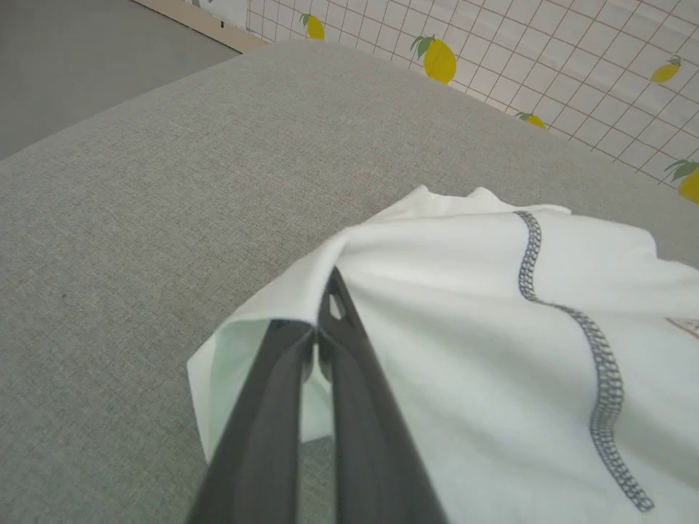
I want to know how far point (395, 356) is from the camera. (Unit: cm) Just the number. 14
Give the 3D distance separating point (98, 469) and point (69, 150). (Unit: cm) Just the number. 20
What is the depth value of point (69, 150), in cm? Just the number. 21
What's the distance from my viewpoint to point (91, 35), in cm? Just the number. 92
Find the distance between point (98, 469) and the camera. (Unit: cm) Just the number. 12
